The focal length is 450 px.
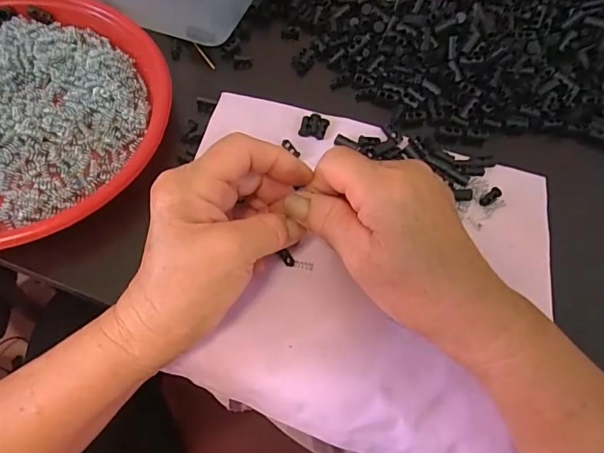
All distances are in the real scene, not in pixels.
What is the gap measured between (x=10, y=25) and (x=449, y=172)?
14.65 inches

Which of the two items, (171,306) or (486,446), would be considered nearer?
(171,306)

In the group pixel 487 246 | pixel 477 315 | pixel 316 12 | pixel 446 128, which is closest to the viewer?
pixel 477 315

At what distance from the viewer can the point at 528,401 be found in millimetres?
220

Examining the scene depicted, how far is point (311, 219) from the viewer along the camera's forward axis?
0.258 m

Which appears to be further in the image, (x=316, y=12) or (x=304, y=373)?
(x=316, y=12)

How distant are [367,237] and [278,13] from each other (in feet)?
0.937

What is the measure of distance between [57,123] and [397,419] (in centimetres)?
31.1

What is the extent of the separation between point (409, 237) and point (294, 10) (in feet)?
0.953

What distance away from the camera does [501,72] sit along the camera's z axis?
1.239 ft

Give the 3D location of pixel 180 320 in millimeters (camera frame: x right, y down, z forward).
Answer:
(-61, 47, 223)

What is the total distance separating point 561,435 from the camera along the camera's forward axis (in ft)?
0.718

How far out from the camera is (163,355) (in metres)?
0.232

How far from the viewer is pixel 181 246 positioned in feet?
0.720

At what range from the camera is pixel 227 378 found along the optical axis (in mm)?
279

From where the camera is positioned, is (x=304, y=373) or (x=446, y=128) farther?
(x=446, y=128)

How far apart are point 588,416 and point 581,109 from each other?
0.893 feet

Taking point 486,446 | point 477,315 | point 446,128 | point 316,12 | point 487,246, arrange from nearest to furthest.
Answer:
point 477,315 < point 486,446 < point 487,246 < point 446,128 < point 316,12

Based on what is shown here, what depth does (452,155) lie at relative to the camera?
359 mm

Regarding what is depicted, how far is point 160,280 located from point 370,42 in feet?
0.914

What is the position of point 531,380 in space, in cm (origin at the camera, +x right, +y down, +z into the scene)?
(10.4, 7.0, 21.6)

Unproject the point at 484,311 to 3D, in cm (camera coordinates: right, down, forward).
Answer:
(8.4, 3.9, 21.7)

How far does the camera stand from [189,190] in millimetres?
221
